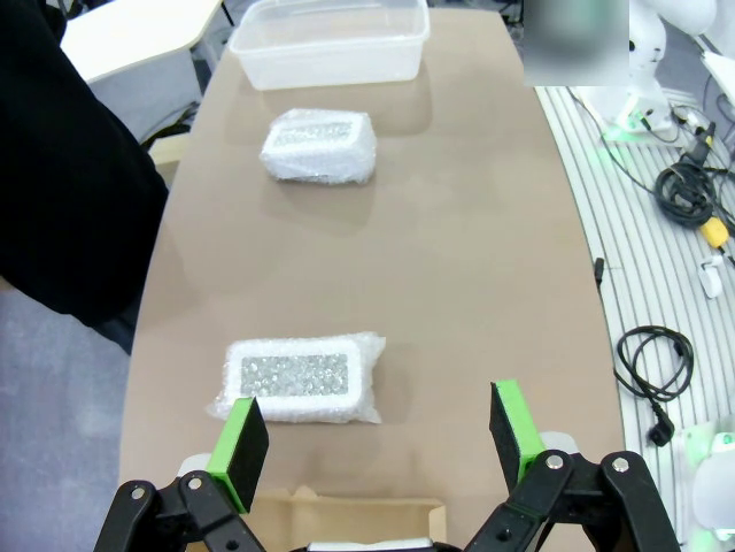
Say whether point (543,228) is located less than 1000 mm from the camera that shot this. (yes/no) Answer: Yes.
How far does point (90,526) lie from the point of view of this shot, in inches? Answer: ~46.2 in.
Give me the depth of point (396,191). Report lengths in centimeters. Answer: ~55.8 cm.
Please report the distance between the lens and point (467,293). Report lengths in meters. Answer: ~0.487 m.
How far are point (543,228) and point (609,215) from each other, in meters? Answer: ~0.267 m.
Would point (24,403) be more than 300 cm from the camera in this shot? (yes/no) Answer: No.
